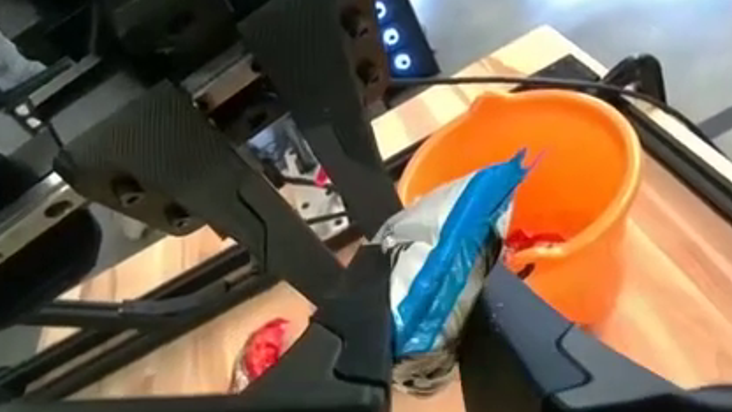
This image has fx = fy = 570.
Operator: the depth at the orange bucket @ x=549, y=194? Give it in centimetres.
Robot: 47.2 centimetres
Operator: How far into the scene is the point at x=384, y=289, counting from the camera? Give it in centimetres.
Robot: 8.7 centimetres
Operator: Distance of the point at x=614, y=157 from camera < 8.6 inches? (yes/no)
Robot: no
